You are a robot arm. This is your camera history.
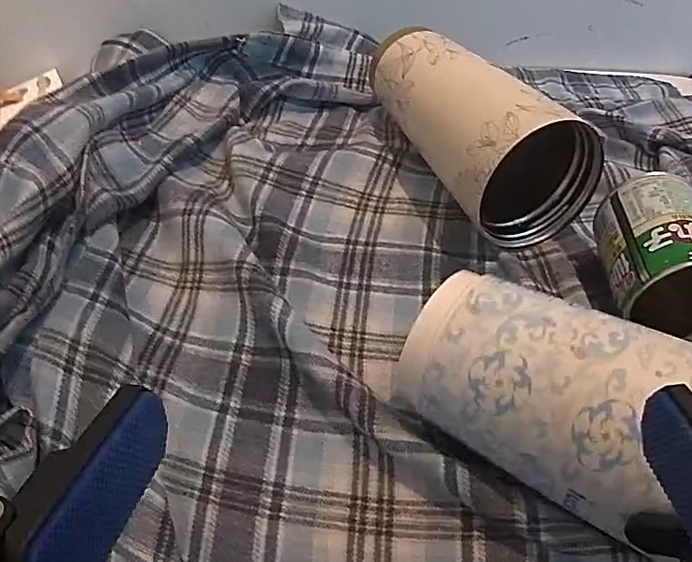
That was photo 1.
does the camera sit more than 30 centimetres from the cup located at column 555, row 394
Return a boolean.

False

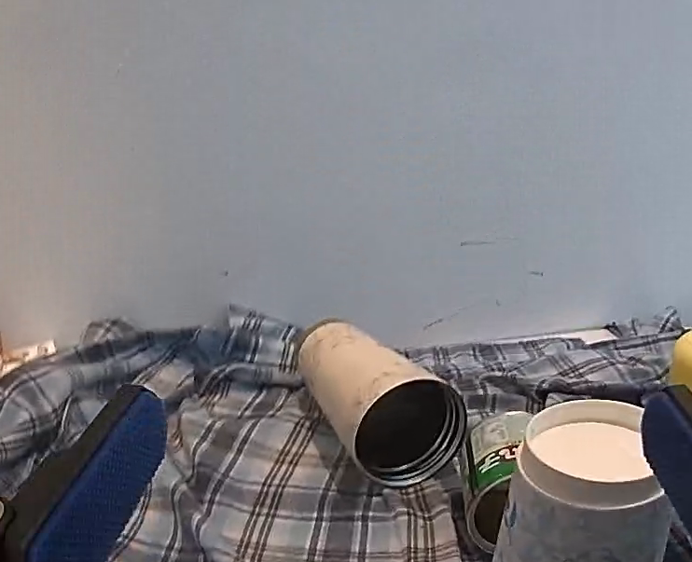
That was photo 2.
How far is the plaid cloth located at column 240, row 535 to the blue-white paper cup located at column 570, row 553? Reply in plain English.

Somewhere around 22.4 centimetres.

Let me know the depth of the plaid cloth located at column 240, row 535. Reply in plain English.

33.3 centimetres from the camera.

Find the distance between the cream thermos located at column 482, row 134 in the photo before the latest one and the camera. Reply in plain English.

27.4 centimetres, roughly.

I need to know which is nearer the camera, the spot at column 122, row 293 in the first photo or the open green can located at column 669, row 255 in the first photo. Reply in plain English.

Going with the open green can located at column 669, row 255 in the first photo.

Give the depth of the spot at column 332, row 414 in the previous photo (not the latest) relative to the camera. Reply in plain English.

Close to 24.1 centimetres.

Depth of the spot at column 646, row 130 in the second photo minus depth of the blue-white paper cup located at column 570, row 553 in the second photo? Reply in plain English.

Just about 39.5 centimetres.

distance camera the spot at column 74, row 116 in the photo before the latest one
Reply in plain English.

It's 28.8 centimetres away.

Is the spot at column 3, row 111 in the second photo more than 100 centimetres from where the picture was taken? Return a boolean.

False

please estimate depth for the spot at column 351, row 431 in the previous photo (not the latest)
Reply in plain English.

It's 23.8 centimetres away.

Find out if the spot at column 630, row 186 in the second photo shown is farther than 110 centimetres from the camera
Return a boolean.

False

